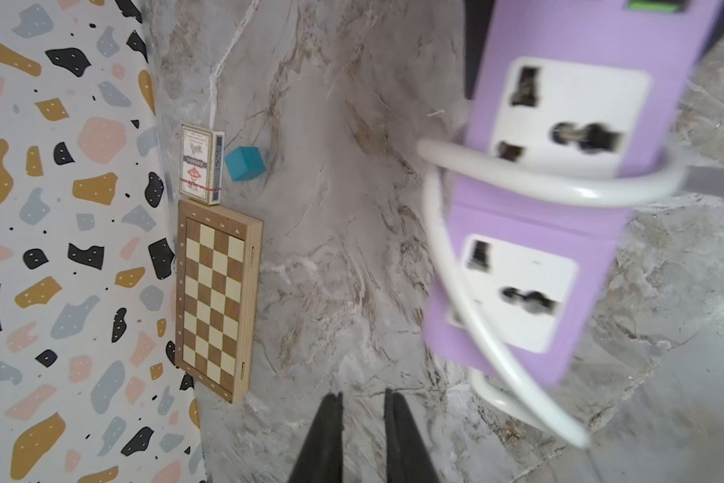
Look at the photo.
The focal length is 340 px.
Of the small teal cube seen at x=245, y=163 and the card box seen at x=201, y=163, the object with the larger distance to the gripper's fingertips is the card box.
On the horizontal axis of the image, the gripper is positioned relative to the wooden chessboard seen at x=216, y=299 on the right.
The card box seen at x=201, y=163 is the target; the vertical direction the wooden chessboard seen at x=216, y=299 needs to travel in the image is up.
